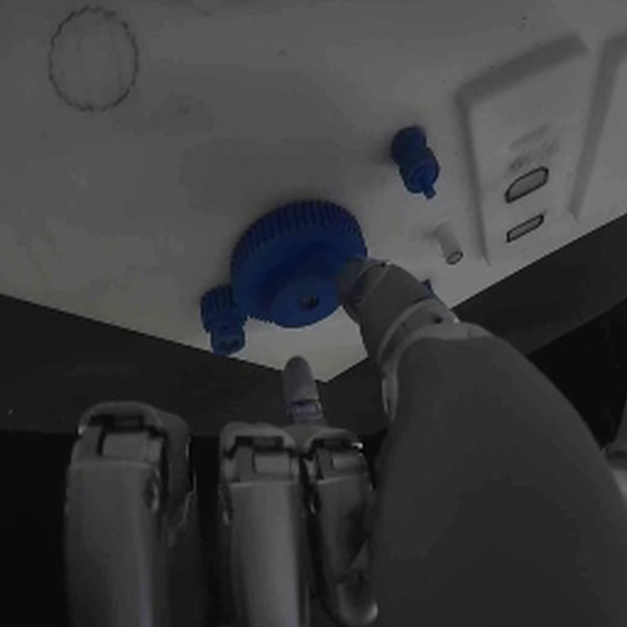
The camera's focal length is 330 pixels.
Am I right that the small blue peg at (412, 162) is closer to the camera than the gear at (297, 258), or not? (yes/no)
yes

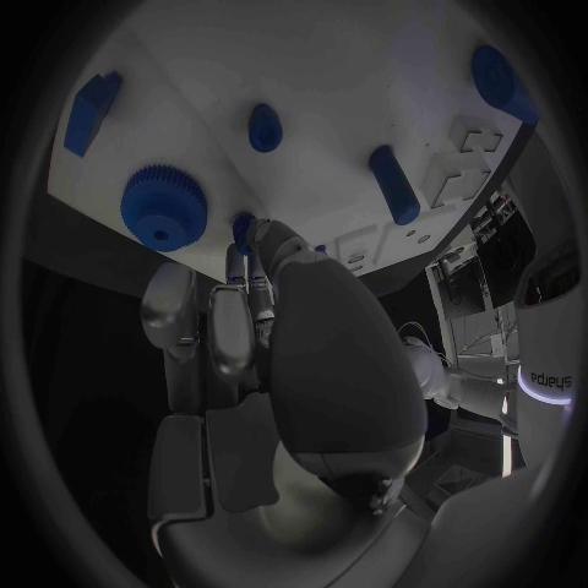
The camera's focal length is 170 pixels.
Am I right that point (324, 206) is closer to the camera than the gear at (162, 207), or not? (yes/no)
no

